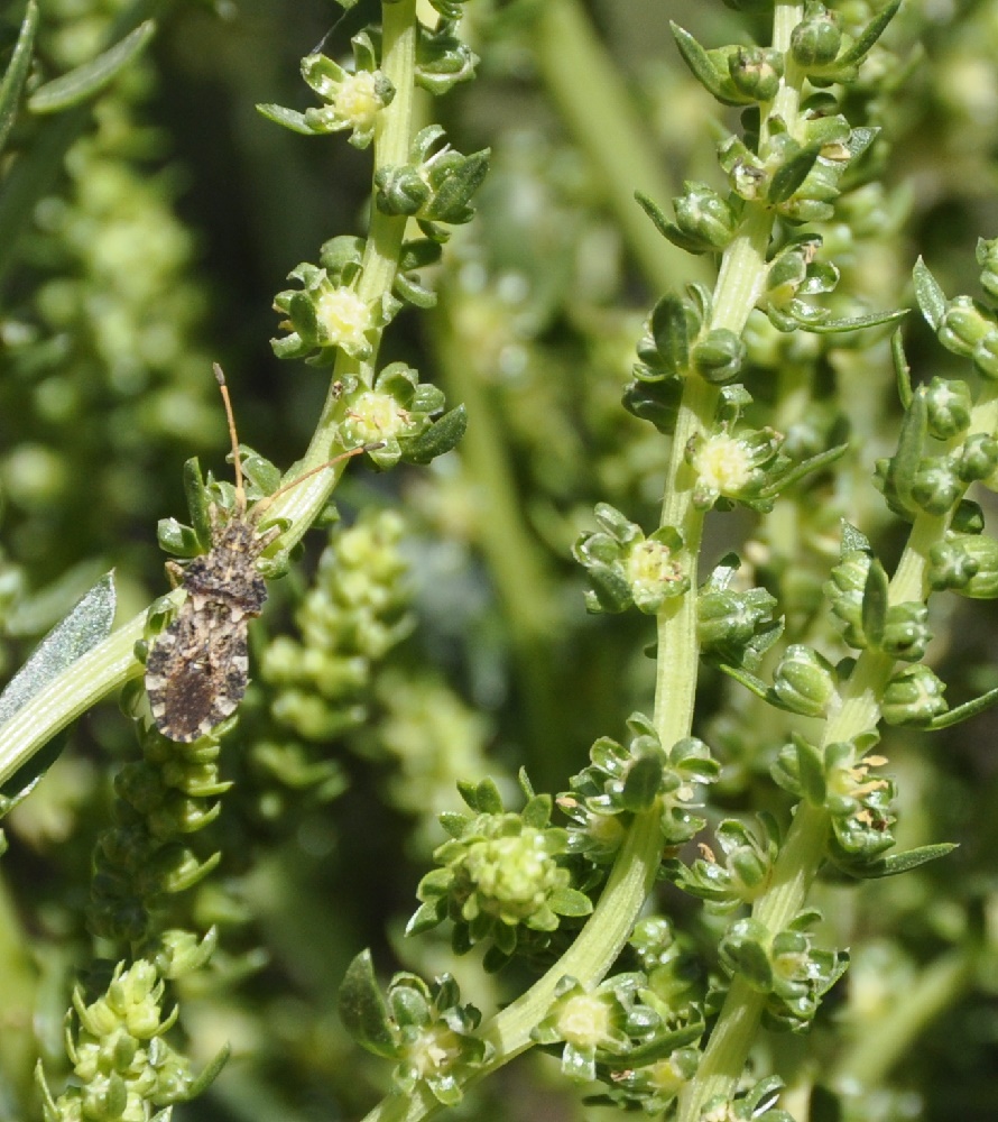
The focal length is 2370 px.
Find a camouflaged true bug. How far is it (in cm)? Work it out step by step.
Pixel: (213, 613)
Edge pixels: (179, 741), (220, 367)
Size in pixels = √((220 - 179)² + (741 - 367)²) = 376 px
Real size ≈ 1.3 cm
Distance from the camera = focal length × real size / size in pixels = 2370 × 1.3 / 376 = 8.2 cm
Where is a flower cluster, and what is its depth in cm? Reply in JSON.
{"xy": [499, 875], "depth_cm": 7.1}
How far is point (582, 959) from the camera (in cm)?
7.3
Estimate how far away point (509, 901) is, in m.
0.07
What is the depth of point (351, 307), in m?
0.08
